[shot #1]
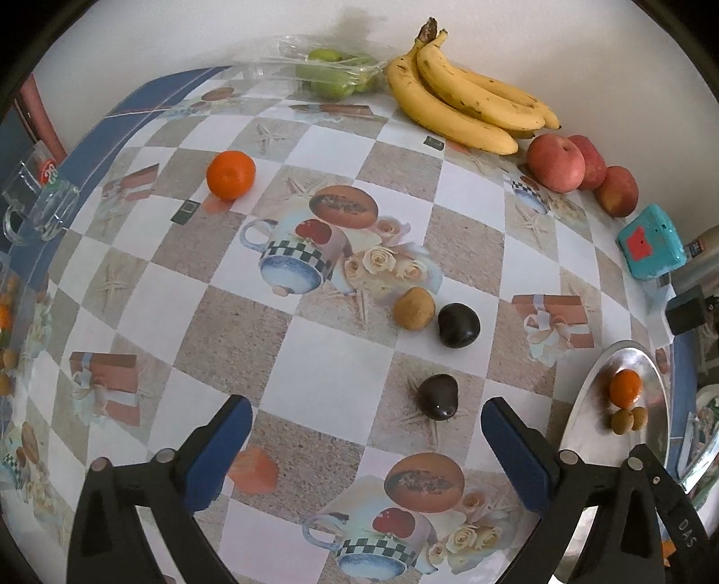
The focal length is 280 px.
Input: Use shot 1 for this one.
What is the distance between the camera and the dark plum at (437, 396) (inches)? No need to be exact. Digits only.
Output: 6
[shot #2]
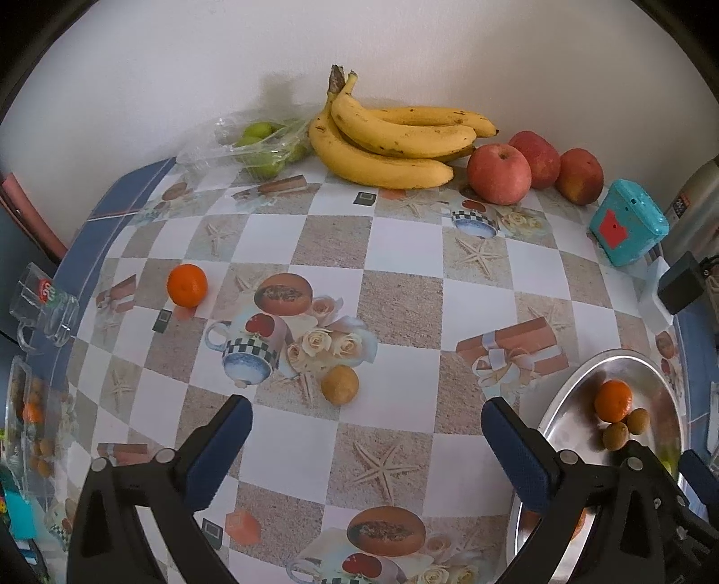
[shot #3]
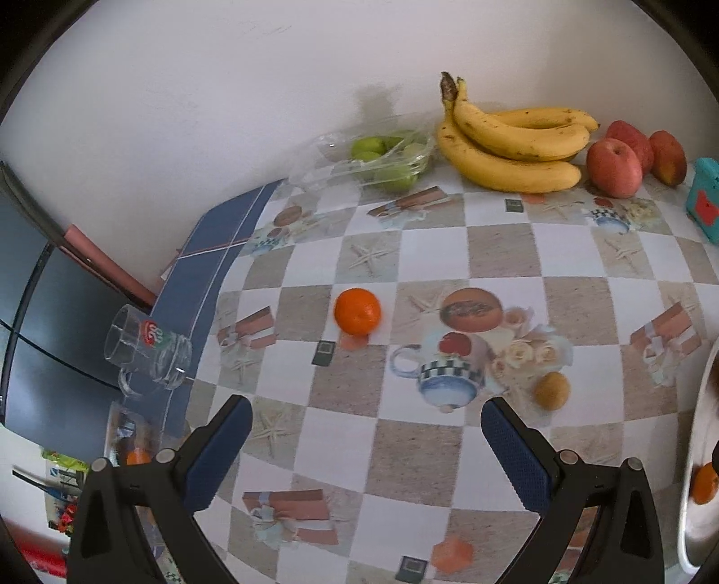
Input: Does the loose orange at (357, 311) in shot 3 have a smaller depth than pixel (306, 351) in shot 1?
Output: no
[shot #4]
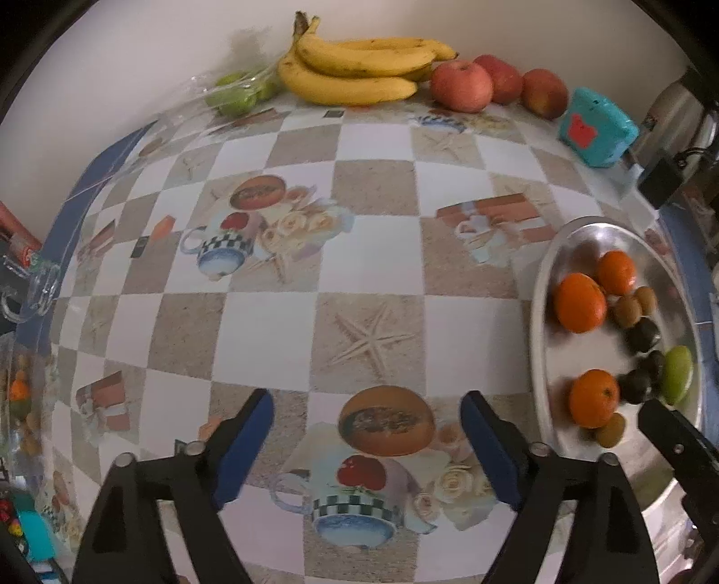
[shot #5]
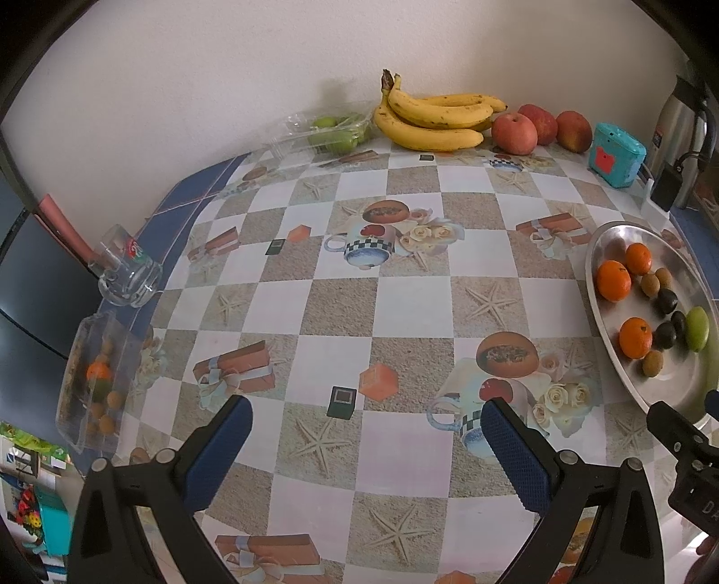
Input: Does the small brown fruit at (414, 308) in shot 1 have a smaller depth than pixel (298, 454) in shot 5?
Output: yes
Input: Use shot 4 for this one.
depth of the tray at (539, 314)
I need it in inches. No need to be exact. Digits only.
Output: 5
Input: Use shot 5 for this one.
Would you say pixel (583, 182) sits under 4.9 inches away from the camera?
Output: no
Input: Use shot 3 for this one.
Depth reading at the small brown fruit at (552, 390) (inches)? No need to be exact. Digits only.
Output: 6
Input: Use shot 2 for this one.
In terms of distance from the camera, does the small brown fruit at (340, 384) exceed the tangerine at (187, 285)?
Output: no
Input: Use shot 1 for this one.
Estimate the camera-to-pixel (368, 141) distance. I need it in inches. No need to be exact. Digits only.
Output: 9
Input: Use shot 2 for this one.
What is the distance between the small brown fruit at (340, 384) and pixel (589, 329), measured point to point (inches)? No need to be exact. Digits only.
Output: 9
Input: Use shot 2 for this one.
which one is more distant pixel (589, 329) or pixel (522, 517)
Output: pixel (589, 329)
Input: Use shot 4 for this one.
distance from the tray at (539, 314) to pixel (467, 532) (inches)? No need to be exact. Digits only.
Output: 5
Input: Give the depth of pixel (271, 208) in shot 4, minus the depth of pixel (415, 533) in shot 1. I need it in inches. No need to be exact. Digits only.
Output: 3
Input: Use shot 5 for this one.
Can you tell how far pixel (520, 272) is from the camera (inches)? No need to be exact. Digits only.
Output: 9
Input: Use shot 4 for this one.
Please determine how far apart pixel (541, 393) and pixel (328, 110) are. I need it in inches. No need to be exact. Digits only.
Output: 13
